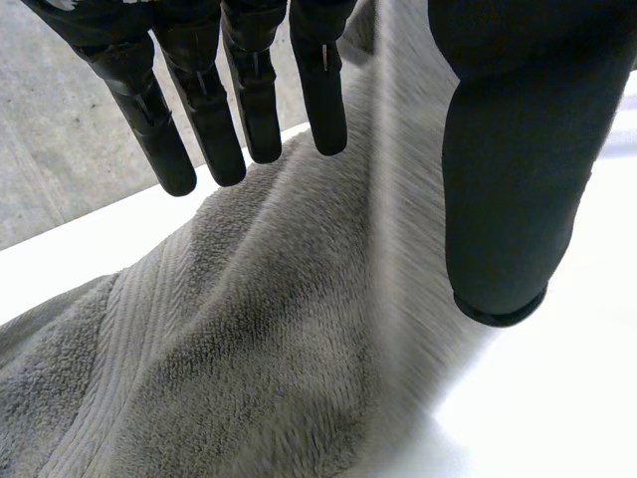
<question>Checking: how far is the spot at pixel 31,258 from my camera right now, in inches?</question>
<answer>21.6</answer>
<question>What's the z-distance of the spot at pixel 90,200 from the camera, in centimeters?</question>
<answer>69.5</answer>
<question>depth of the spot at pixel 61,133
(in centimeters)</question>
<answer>65.3</answer>
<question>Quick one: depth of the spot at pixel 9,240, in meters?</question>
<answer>0.613</answer>
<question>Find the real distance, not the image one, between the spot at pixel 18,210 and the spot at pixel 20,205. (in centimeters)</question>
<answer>0.8</answer>
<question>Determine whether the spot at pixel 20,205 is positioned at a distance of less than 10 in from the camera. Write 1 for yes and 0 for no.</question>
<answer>0</answer>
